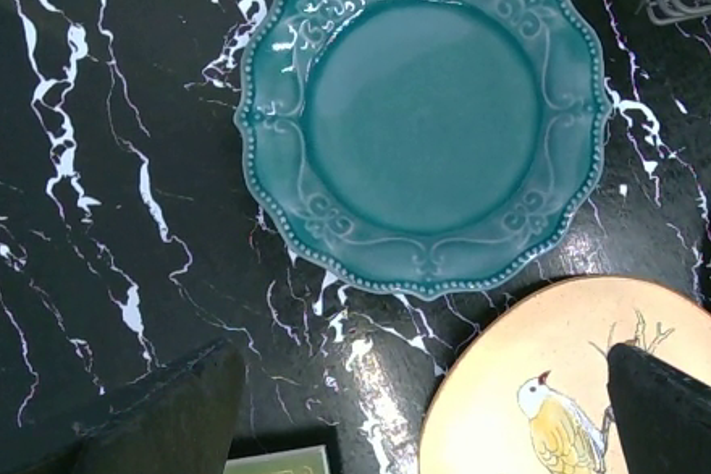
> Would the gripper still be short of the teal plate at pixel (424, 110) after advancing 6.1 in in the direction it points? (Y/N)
Y.
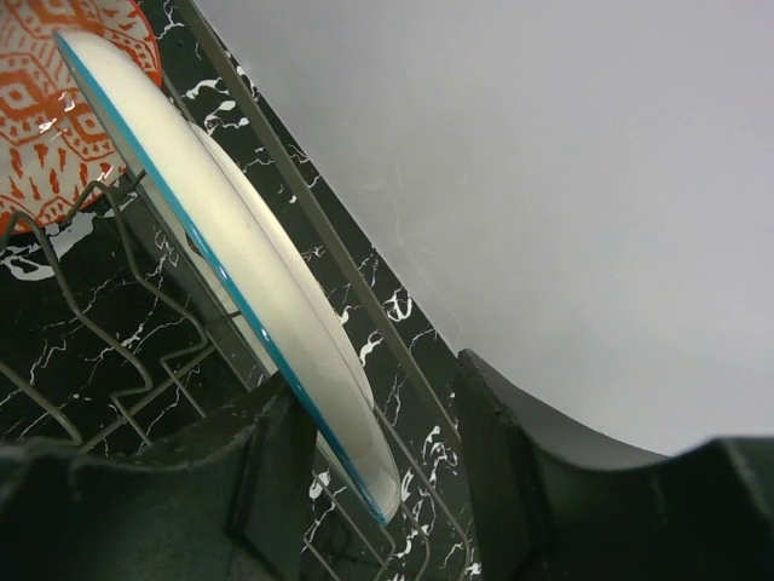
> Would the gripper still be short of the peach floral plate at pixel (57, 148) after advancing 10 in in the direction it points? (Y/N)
N.
